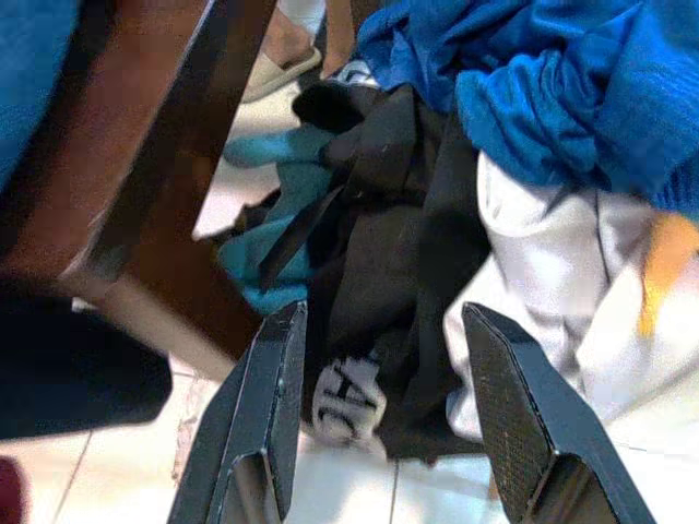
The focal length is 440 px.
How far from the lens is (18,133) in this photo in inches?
6.35

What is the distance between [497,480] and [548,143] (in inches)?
6.43

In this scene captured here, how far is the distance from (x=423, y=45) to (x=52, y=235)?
0.757 ft

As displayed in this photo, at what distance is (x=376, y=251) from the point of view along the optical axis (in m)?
0.278

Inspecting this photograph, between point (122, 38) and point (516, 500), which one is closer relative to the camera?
point (516, 500)

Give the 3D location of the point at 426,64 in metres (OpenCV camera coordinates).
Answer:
(0.050, -0.119, 0.279)

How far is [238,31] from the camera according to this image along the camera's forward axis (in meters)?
0.245

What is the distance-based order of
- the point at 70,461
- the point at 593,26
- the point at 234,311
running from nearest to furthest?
the point at 593,26 → the point at 234,311 → the point at 70,461

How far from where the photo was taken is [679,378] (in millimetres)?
220

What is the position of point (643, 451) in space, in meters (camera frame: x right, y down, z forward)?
(0.461, 0.305, 0.687)

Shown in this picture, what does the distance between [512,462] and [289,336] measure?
0.048 m

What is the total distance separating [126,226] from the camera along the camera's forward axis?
6.63 inches

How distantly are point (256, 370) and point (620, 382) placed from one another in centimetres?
22.3

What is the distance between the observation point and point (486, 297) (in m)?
0.230

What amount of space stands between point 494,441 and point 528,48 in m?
0.202

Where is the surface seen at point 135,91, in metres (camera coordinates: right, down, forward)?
(-0.086, -0.067, 0.181)

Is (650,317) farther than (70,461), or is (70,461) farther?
(70,461)

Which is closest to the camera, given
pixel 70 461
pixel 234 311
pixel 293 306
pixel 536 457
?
pixel 536 457

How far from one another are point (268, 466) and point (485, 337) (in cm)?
5.4

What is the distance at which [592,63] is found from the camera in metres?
0.184

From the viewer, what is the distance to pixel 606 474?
6.4 cm

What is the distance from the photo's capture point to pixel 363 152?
0.285 metres

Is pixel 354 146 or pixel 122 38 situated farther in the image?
pixel 354 146
